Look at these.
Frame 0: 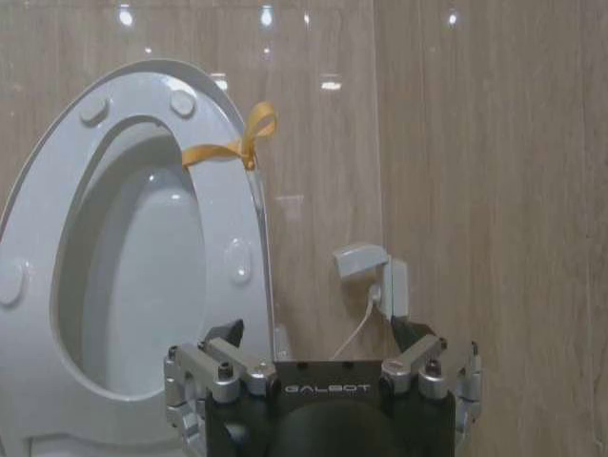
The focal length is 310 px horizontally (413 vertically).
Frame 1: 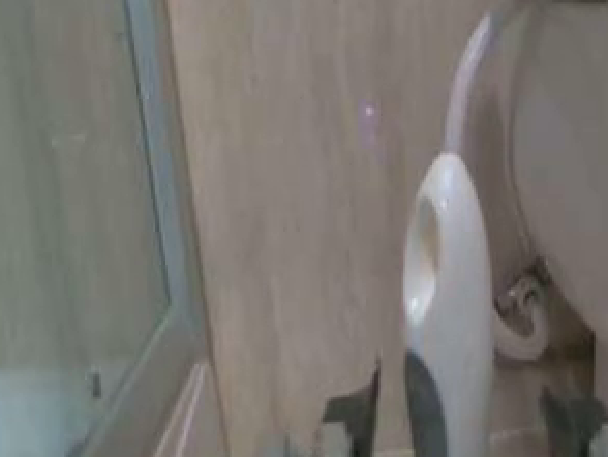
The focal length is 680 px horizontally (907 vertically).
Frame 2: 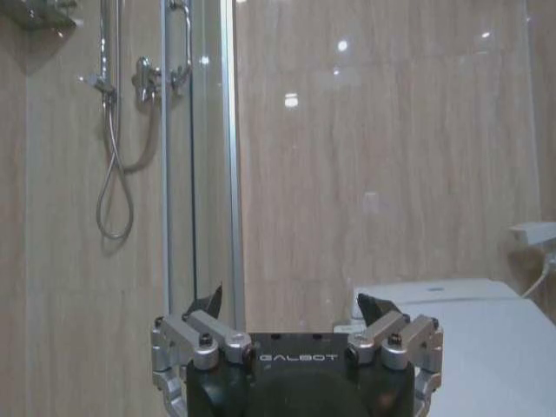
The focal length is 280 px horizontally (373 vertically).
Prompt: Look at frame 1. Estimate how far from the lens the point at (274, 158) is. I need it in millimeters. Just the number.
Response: 696

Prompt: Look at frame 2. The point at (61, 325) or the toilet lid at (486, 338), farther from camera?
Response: point at (61, 325)

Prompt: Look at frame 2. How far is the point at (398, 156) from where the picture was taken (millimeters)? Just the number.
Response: 1004

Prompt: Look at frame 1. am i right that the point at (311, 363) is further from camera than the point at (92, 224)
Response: yes

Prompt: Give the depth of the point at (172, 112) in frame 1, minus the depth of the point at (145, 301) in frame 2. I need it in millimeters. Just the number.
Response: -301

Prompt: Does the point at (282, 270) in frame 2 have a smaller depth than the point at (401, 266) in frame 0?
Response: no

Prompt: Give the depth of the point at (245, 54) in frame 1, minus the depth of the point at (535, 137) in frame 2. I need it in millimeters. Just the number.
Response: -251

